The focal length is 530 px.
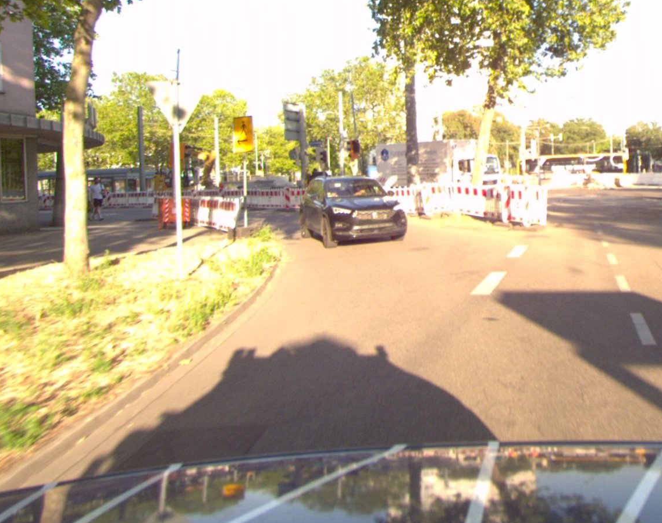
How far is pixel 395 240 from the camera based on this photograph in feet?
41.1

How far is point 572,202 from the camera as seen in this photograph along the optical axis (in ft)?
73.1

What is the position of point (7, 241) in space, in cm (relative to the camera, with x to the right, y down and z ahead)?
(-833, -79, 1819)

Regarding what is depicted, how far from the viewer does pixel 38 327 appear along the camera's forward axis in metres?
7.28

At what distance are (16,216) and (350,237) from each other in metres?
12.4

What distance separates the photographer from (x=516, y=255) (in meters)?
9.65

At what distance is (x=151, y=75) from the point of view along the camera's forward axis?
274 feet

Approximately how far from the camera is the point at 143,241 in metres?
17.3

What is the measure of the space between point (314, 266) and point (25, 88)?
44.6 feet

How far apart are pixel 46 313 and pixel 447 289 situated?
4593 mm

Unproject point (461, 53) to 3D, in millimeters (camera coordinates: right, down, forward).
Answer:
(4377, -6963, 16820)

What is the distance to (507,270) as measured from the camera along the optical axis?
8.54 metres

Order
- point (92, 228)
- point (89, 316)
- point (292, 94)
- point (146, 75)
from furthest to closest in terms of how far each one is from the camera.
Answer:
point (146, 75), point (292, 94), point (92, 228), point (89, 316)

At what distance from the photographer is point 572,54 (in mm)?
18108

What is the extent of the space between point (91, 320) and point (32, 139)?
15.0 metres

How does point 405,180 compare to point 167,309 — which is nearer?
point 167,309

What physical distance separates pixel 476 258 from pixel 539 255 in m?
1.22

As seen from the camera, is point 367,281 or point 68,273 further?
point 68,273

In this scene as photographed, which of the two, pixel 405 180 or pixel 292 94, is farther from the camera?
pixel 292 94

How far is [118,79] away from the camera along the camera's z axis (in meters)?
84.4

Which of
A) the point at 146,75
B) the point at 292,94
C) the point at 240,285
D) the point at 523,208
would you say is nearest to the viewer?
the point at 240,285

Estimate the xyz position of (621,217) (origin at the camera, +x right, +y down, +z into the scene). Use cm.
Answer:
(896, -115, 1471)

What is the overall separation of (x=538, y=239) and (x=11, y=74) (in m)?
16.8
